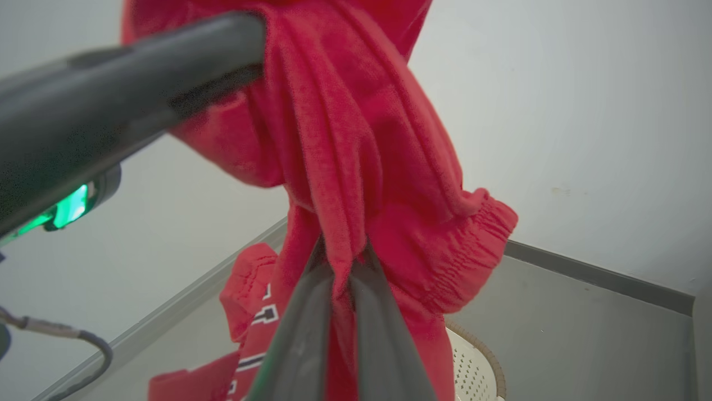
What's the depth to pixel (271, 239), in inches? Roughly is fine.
Its depth is about 32 inches.
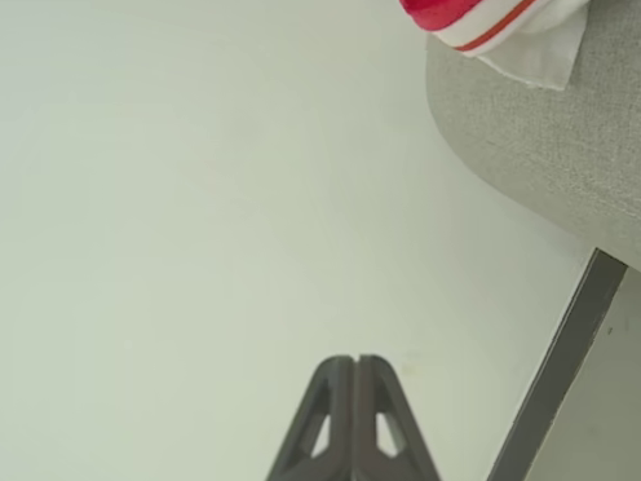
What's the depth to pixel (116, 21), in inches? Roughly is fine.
Its depth is about 22 inches.
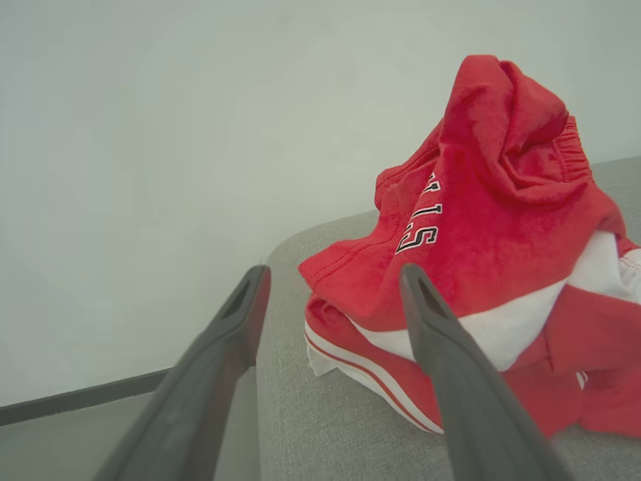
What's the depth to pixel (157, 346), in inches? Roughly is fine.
Its depth is about 26 inches.
